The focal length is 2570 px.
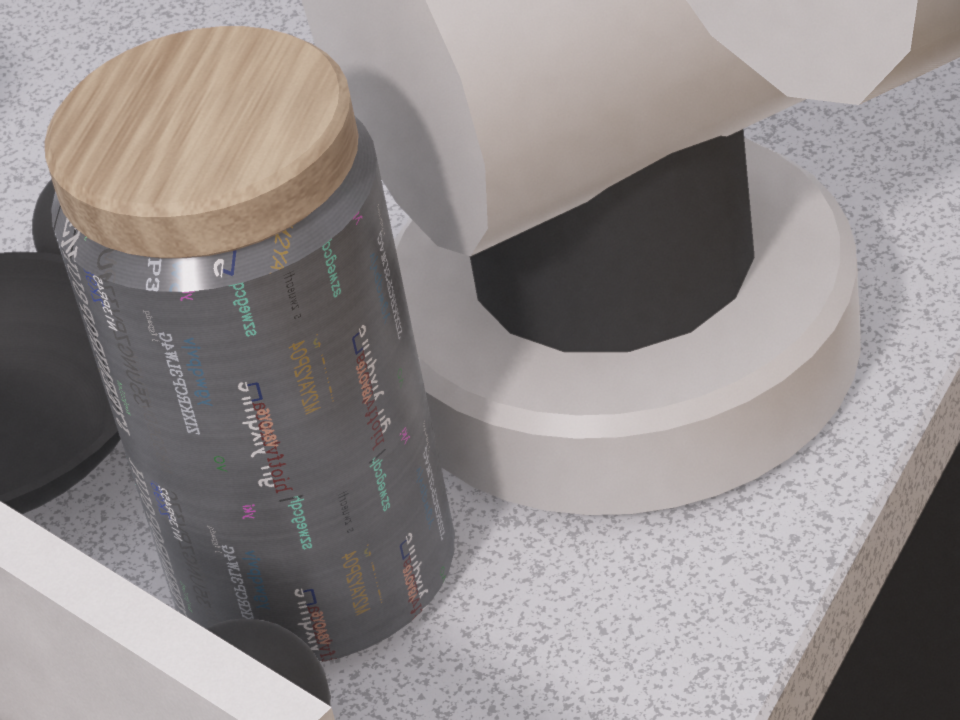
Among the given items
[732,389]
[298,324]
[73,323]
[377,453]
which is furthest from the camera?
[73,323]

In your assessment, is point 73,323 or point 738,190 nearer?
point 738,190

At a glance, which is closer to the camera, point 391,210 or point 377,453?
point 377,453

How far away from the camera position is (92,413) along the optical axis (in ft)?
2.31

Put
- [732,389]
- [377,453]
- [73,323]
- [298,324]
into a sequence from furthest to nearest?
1. [73,323]
2. [732,389]
3. [377,453]
4. [298,324]

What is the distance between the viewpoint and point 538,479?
0.65 meters

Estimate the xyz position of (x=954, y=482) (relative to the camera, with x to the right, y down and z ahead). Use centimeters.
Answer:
(18.9, 4.9, 102.4)

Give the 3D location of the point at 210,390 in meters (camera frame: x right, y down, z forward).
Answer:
(-0.059, 0.007, 0.562)

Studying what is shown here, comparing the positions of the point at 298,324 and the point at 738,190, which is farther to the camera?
the point at 738,190

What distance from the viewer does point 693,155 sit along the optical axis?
2.025 feet

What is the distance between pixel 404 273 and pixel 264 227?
144 millimetres

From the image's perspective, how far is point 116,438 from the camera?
2.187ft

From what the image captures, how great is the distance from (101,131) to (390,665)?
155mm

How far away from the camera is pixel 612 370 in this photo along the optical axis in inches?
25.28

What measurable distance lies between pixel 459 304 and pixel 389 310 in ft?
0.30

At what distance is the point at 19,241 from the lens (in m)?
0.77

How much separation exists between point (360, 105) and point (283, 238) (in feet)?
0.31

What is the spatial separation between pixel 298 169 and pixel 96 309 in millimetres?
59

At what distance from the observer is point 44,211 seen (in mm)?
726

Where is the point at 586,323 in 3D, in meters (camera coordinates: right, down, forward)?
(0.027, -0.009, 0.642)

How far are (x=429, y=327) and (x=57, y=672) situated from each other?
0.18m

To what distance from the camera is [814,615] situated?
62.0 cm

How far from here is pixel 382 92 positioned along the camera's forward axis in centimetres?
61.2
